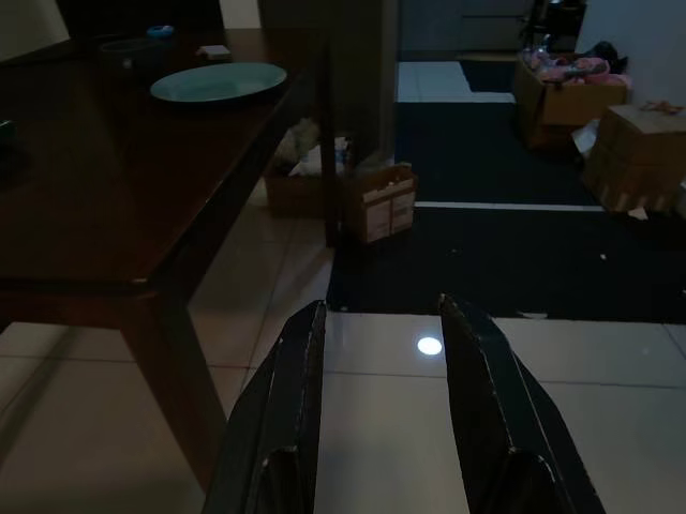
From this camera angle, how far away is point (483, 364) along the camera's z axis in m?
0.080

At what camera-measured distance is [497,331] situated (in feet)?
0.302

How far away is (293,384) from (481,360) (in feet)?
0.113

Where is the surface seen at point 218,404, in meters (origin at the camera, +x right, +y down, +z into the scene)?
(-0.144, 0.165, 0.487)

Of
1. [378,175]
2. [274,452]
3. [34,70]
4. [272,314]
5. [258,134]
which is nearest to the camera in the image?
[274,452]

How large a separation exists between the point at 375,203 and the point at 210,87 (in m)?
0.757

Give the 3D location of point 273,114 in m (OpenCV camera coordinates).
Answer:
(-0.106, -0.201, 0.627)

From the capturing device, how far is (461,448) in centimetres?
9.1

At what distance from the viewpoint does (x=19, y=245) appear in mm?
375

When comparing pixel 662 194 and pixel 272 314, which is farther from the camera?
pixel 662 194

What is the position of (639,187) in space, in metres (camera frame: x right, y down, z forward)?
(1.010, -0.233, 1.528)

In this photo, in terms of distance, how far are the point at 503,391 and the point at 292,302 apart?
1.225 meters

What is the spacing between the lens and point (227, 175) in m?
0.468

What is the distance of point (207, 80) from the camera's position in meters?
0.749

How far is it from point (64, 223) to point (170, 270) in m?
0.129

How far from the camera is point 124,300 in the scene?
33.9 cm

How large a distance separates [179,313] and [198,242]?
0.069 m

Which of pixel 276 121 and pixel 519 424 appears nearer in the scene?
pixel 519 424

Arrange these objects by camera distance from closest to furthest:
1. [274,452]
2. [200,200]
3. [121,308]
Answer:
[274,452]
[121,308]
[200,200]

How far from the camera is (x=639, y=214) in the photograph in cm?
154.5

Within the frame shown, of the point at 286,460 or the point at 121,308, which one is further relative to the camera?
the point at 121,308

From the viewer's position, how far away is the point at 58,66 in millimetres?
879

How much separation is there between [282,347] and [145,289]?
28.5 cm
